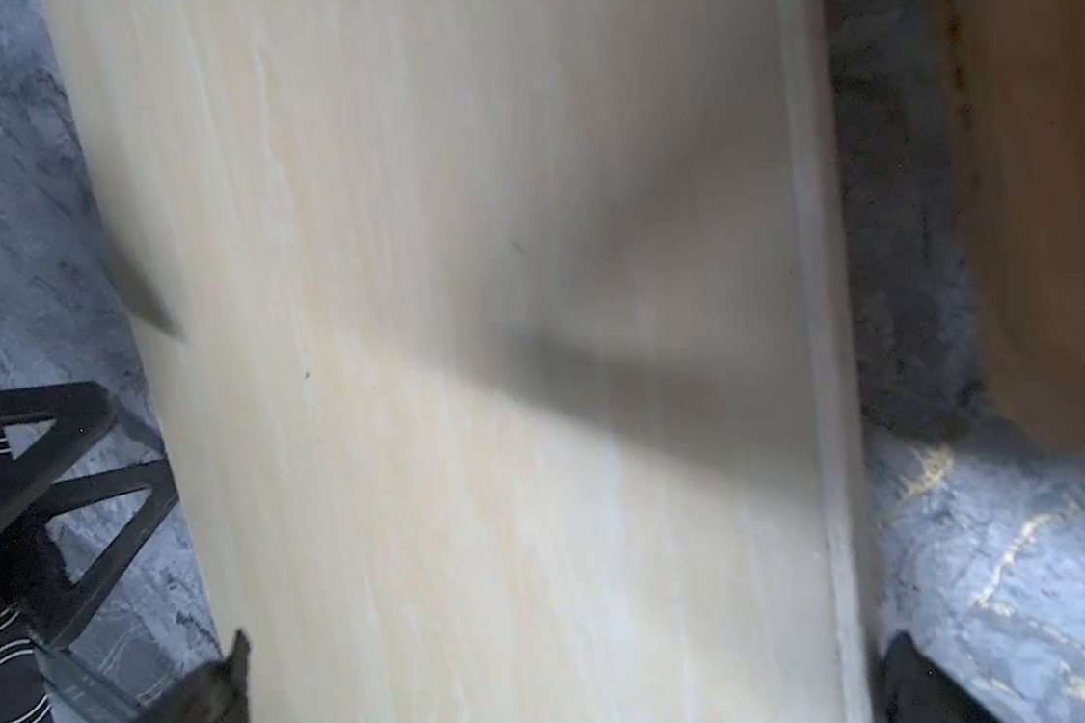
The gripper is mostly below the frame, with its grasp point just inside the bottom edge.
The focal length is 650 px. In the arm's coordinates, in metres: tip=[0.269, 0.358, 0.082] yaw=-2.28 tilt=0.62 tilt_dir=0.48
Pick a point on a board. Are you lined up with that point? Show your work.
Board: pixel (431, 8)
Spot straight below the gripper: (739, 498)
Gap right in the image ~ -0.049 m
Gap up in the image ~ 0.097 m
Image right, in the arm's axes = (cos(yaw), sin(yaw)) = (cos(-2.28), sin(-2.28)) = (-0.651, -0.759)
Image up, in the arm's axes = (-sin(yaw), cos(yaw)) = (0.759, -0.651)
Move = gap right * image right + gap up * image up = -0.049 * (-0.651, -0.759) + 0.097 * (0.759, -0.651) = (0.106, -0.026) m
Goal = tip + move = (0.269, 0.358) + (0.106, -0.026) = (0.375, 0.332) m
Distance to move = sqrt(0.106**2 + (-0.026)**2) = 0.109 m
Lined up (within 0.02 m)? 0.109 >= 0.02, so no
